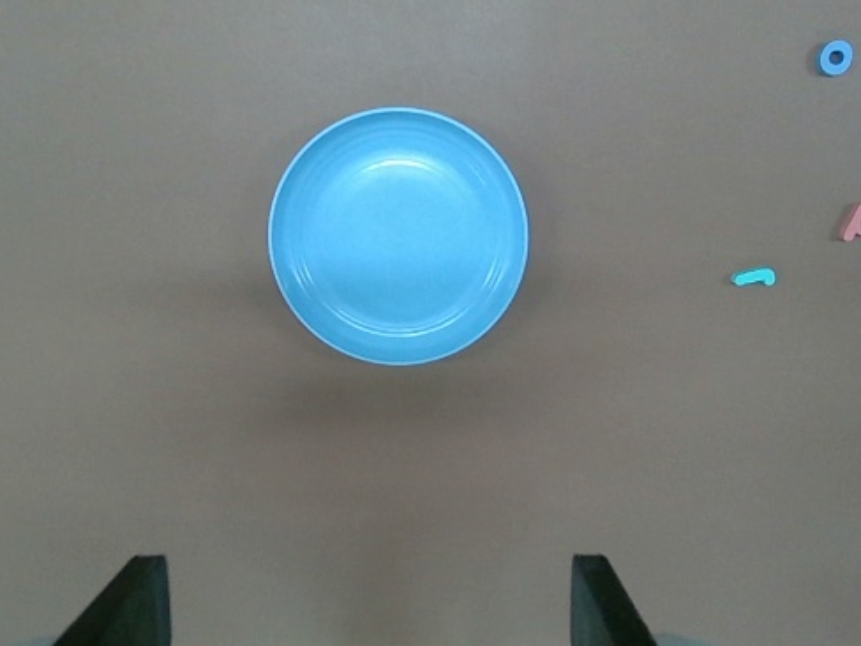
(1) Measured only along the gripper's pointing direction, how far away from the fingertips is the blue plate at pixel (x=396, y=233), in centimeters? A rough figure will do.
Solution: 38 cm forward.
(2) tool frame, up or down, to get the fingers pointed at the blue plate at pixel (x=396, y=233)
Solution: Up.
